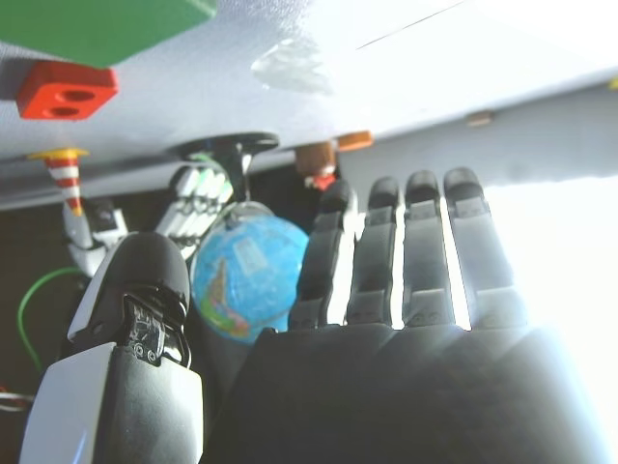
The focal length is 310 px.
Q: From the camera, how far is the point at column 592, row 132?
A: Looks like 40.5 cm.
